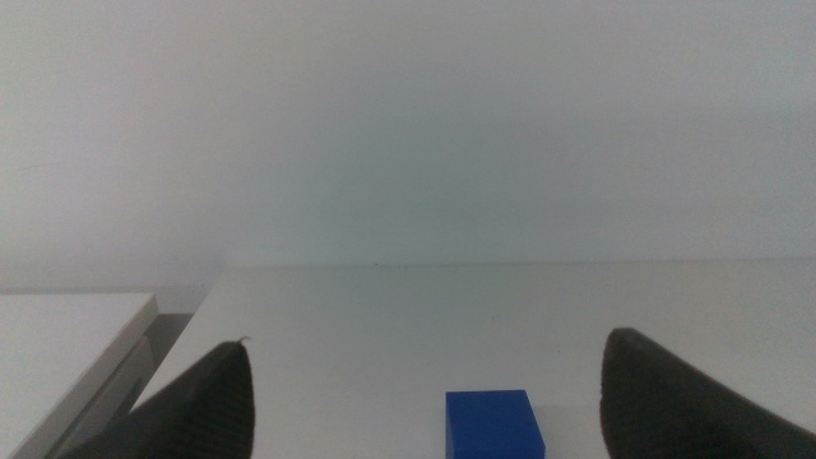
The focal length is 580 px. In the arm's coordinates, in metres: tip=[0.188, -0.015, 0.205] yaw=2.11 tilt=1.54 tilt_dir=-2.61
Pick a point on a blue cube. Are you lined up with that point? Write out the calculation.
Blue cube: at (492, 422)
Going straight down, the gripper lands: below the image
Error right in the image: about 0.051 m
Error up in the image: about 0.170 m
Image right, in the arm's axes = (cos(yaw), sin(yaw)) = (cos(2.11), sin(2.11)) = (-0.513, 0.858)
Image up, in the arm's axes = (-sin(yaw), cos(yaw)) = (-0.858, -0.513)
Move = error right * image right + error up * image up = 0.051 * (-0.513, 0.858) + 0.170 * (-0.858, -0.513) = (-0.172, -0.043) m
Goal = tip + move = (0.188, -0.015) + (-0.172, -0.043) = (0.016, -0.058) m
Distance to move = sqrt((-0.172)^2 + (-0.043)^2) = 0.177 m
Lined up (within 0.02 m)? 0.177 >= 0.02, so no
